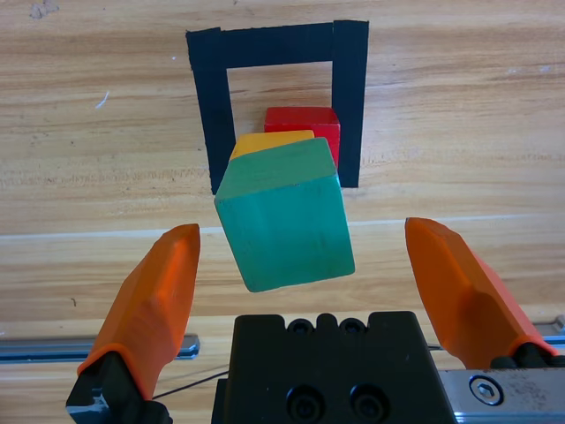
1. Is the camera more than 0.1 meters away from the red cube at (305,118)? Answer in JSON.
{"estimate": true}
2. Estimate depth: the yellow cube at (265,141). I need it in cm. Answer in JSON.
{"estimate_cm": 15.5}
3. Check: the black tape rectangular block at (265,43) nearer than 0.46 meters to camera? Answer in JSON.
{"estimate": true}
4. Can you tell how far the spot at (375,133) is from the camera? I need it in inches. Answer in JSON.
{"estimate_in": 8.7}
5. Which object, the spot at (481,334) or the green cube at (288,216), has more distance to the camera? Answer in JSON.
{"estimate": "green cube at (288,216)"}
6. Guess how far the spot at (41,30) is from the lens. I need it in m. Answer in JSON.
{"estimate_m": 0.194}
